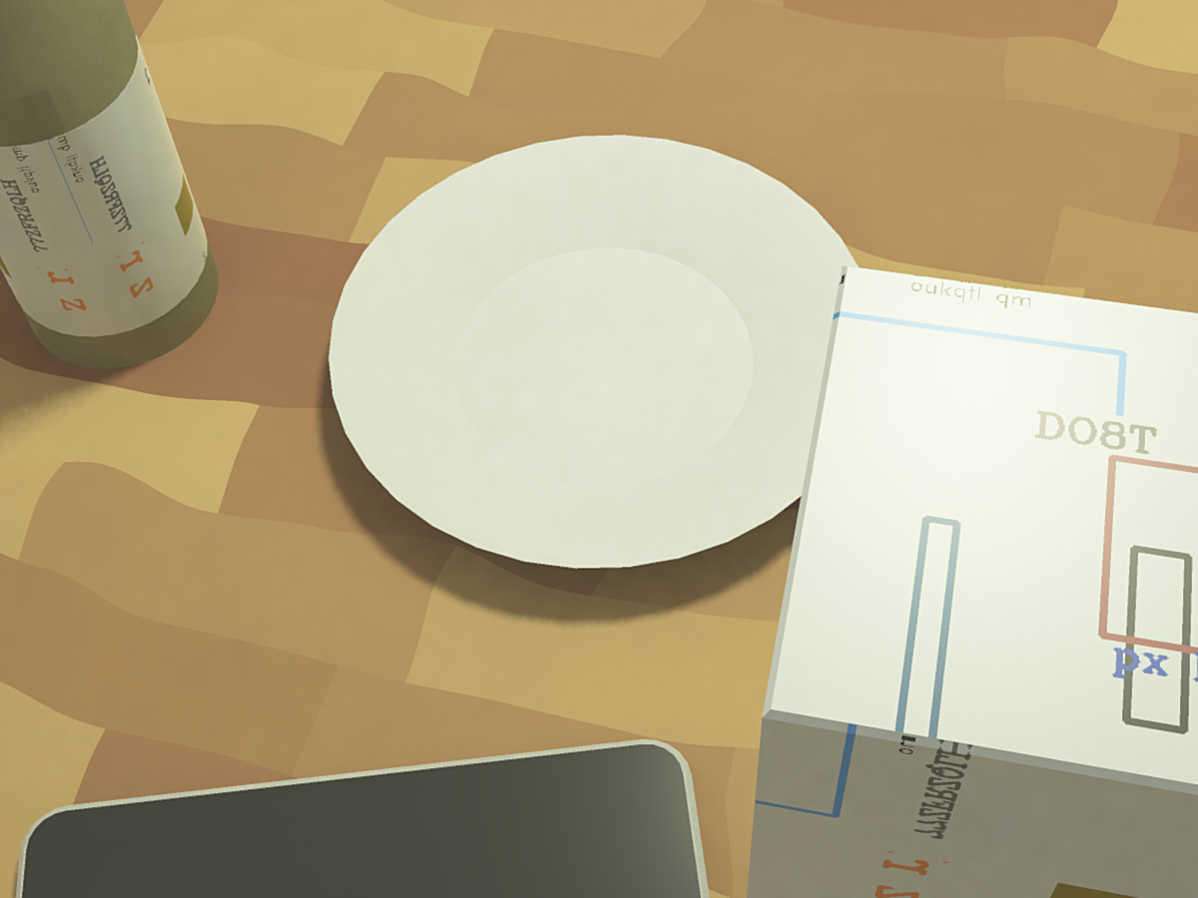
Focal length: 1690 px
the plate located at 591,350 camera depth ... 47.4 cm
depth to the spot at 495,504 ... 43.7 cm
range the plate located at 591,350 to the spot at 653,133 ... 9.0 cm
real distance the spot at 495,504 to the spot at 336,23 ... 20.8 cm
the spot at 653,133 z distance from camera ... 52.7 cm
